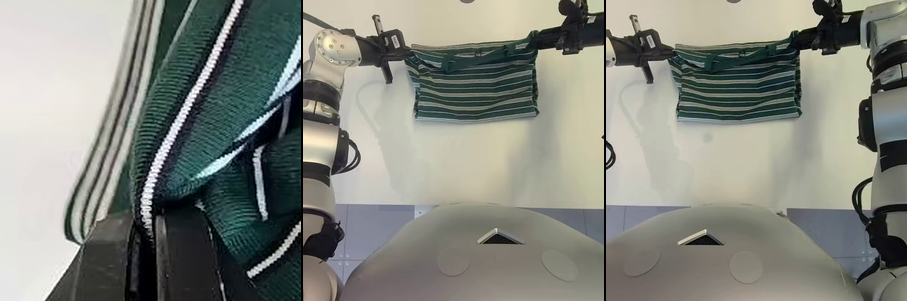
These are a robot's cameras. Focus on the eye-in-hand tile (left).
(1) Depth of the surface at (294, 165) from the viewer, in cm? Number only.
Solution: 11.0
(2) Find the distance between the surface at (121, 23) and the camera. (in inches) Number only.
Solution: 7.4
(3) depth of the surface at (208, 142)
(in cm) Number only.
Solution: 9.9
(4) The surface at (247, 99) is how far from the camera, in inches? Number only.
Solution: 4.2
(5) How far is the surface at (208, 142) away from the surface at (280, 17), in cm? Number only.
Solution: 3.9
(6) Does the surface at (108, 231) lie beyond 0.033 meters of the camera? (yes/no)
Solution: yes
